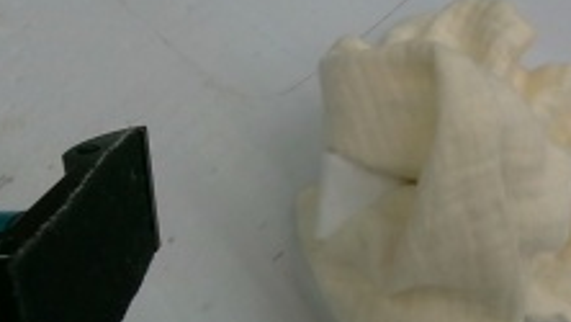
which one is more distant the spot at pixel (104, 109) or the cloth at (446, 199)
A: the spot at pixel (104, 109)
B: the cloth at (446, 199)
-> A
What's the depth of the spot at pixel (392, 142) in this frame?
A: 0.177 m
B: 0.045 m
C: 0.089 m
-> A
I'd like the distance from the camera to the spot at pixel (155, 142).
A: 0.553 m
B: 0.118 m
C: 0.256 m
D: 1.195 m
-> C
Which one's further back, the spot at pixel (379, 212) or the spot at pixel (219, 127)?
A: the spot at pixel (379, 212)
B: the spot at pixel (219, 127)
-> B
distance camera the spot at pixel (268, 292)
A: 0.419 m
B: 0.814 m
C: 0.216 m
-> C
depth of the spot at pixel (150, 222)
A: 0.102 m
B: 0.047 m
-> A
Straight-line distance, the cloth at (446, 199) to the spot at pixel (104, 109)?
A: 0.100 m
B: 0.176 m
-> B
So how far is the spot at pixel (155, 142) from the spot at pixel (392, 142)?
A: 0.183 m
B: 0.122 m
-> B
